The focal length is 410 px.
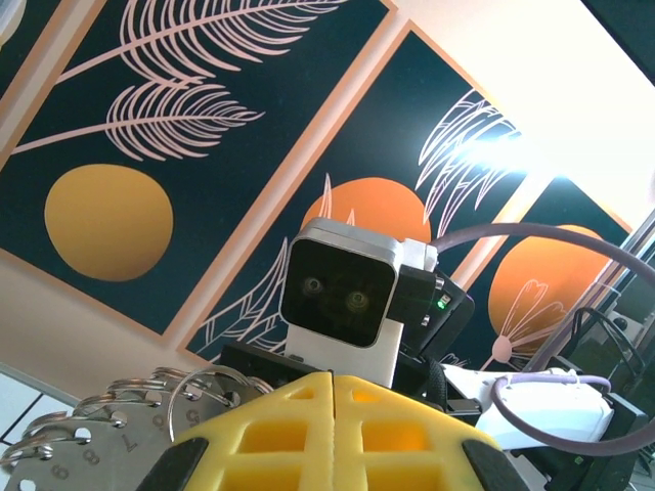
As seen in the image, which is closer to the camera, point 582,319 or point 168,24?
point 168,24

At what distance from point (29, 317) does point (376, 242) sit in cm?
64.4

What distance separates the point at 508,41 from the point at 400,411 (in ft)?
2.33

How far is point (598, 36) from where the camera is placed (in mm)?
647

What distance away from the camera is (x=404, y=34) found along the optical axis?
598 mm

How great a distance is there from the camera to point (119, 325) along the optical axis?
2.057 ft

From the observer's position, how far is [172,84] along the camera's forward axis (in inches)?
22.28

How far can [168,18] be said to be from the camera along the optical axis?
54.6 centimetres

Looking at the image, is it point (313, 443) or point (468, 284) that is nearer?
point (313, 443)

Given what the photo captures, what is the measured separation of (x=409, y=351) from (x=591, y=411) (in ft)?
0.78

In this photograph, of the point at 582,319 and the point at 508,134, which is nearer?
the point at 508,134

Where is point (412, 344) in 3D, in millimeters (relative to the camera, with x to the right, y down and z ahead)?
(54, 59, 248)

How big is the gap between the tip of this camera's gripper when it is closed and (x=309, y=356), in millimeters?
90

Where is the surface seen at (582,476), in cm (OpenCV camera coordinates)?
(24.4, 21.7, 38.1)

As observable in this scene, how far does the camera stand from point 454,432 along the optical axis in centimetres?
6.6

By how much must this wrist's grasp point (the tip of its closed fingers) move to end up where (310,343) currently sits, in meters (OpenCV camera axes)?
(-0.008, 0.008, 0.085)

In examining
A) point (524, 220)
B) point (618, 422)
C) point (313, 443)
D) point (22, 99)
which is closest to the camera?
point (313, 443)

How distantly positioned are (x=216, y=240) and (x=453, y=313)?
1.475ft

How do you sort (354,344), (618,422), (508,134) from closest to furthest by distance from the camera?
(354,344)
(618,422)
(508,134)

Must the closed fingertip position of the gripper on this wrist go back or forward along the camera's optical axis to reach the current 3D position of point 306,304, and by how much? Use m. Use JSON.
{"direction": "forward", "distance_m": 0.072}

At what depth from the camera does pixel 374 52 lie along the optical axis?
0.60m

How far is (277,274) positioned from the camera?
0.66 metres

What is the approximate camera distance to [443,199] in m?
0.67

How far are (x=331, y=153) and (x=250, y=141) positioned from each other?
0.404 ft

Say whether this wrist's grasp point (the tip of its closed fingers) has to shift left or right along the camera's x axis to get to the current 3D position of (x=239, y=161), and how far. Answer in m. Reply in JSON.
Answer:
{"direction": "left", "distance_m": 0.129}

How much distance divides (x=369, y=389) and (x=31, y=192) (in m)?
0.66

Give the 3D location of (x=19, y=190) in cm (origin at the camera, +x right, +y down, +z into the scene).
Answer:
(-43.1, -8.0, 56.5)
